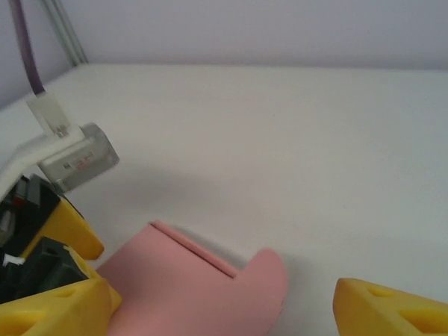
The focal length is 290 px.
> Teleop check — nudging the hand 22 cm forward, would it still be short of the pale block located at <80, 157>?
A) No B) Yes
A
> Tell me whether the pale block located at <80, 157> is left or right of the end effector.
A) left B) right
A
